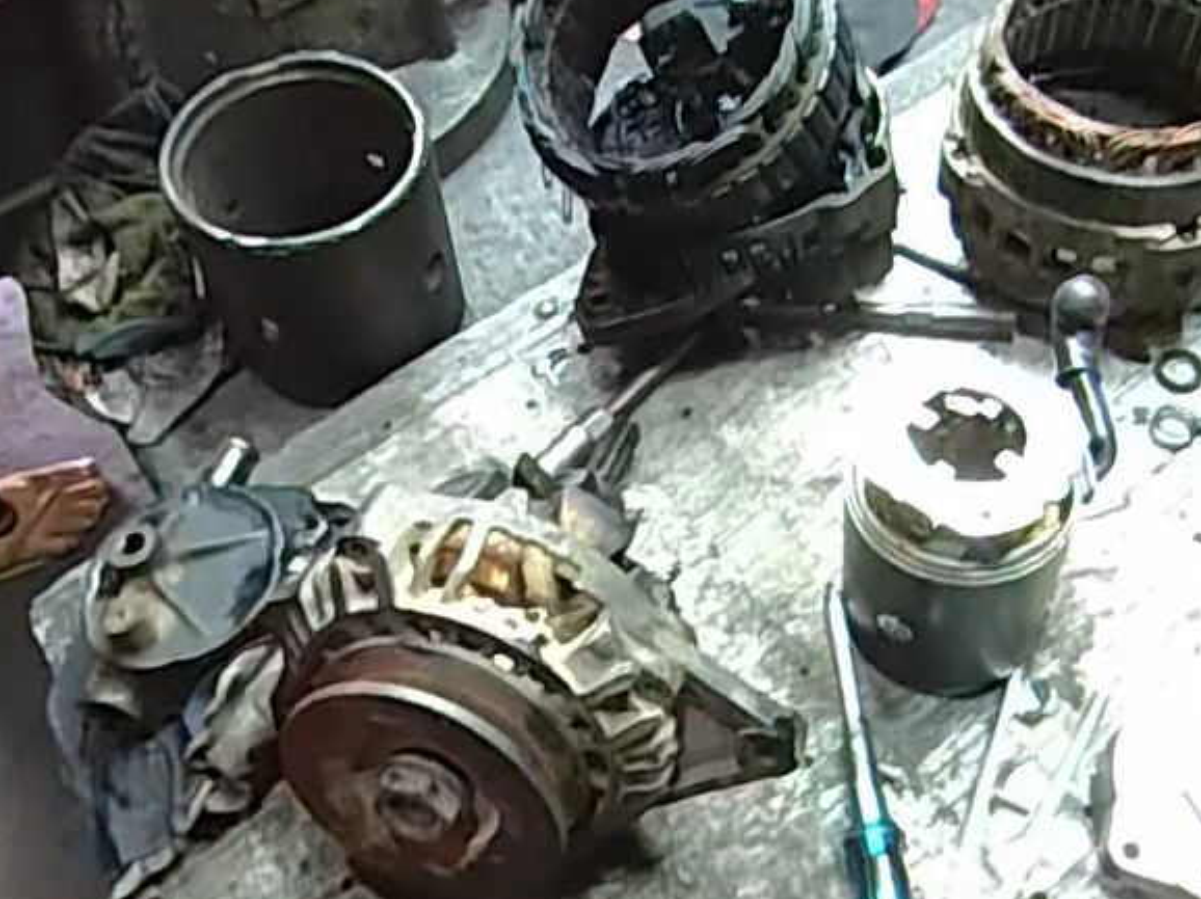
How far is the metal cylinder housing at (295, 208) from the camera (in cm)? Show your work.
Opposite edges: (233, 70), (372, 386)
Physical span ≈ 15.6 cm
Apparent span = √((372 - 233)² + (386 - 70)²) = 345 px
Focal length ≈ 1230 px
Distance = focal length · physical span / apparent span = 1230 · 15.6 / 345 = 55.6 cm
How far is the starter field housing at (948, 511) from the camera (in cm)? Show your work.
Opposite edges: (972, 366), (972, 696)
Physical span ≈ 11.9 cm
Apparent span = 696 - 366 = 330 px
Distance = focal length · physical span / apparent span = 1230 · 11.9 / 330 = 44.4 cm
